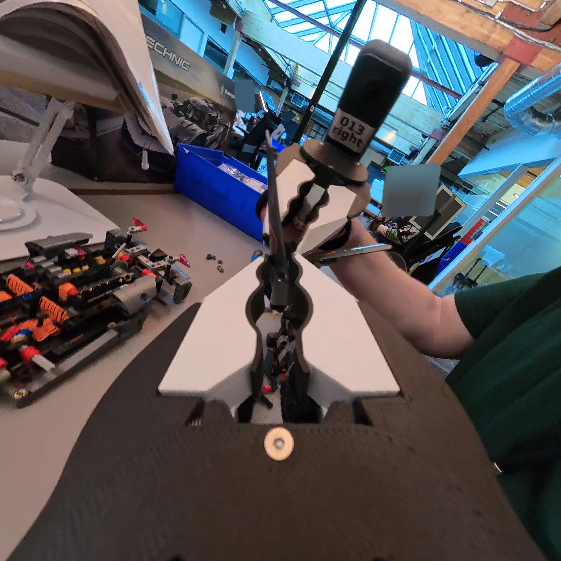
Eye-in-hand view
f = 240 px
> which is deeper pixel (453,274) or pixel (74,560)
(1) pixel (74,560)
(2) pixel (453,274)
(2)
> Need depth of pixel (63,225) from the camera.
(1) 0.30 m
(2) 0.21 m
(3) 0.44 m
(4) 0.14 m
(1)
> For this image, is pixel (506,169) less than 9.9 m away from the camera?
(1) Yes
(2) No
(1)
